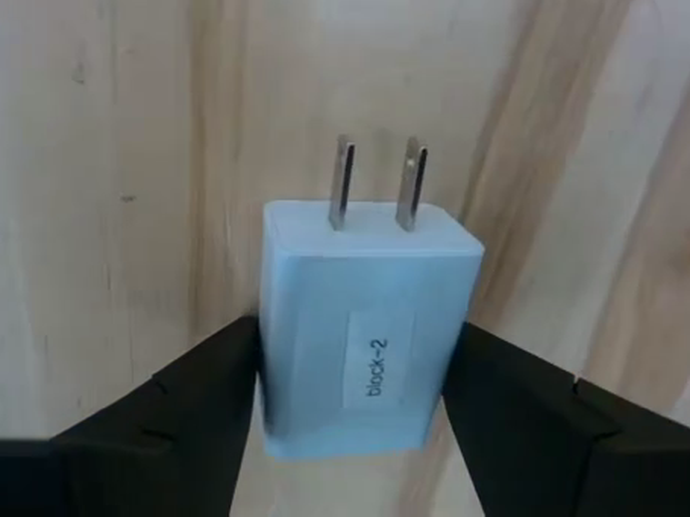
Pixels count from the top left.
What's the spacing between the jaw tips and the prongs at <341, 184>? Answer in a sentence. Answer: The fingertips are 4 cm from the prongs at <341, 184>.
